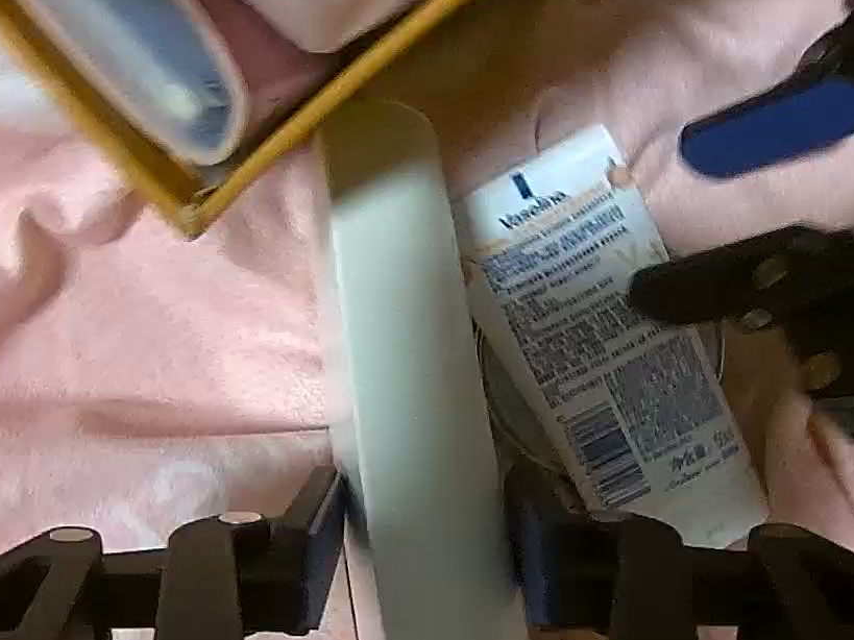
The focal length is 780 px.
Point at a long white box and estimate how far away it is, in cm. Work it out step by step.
Position in the image: (414, 357)
Edges: (351, 417), (483, 393)
Apparent span = √((483 − 351)² + (417 − 393)²) = 134 px
True span ≈ 2.4 cm
Depth = focal length × true span ÷ apparent span = 780 × 2.4 ÷ 134 = 14.0 cm
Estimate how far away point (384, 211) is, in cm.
14.8
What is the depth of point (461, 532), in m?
0.126
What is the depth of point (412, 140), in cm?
15.6
